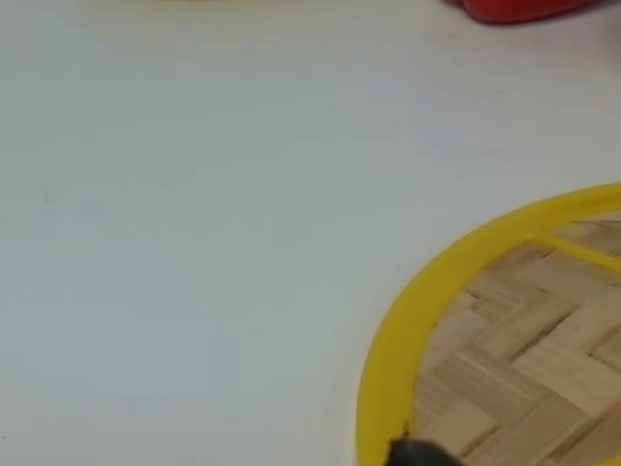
Looking at the spot at (488, 377) and the spot at (390, 254), what sits nearer the lens is the spot at (488, 377).
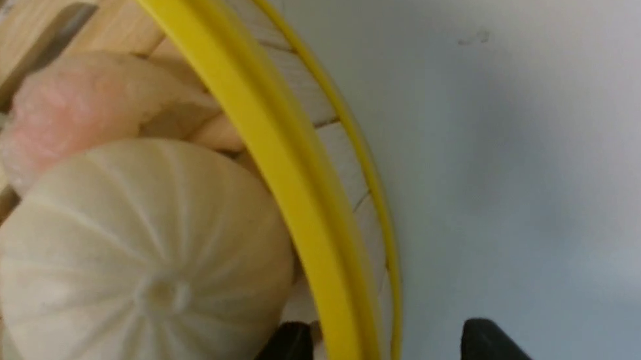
Looking at the white bun near (142, 278) and the spot at (505, 261), what sits nearer the lens is the white bun near (142, 278).
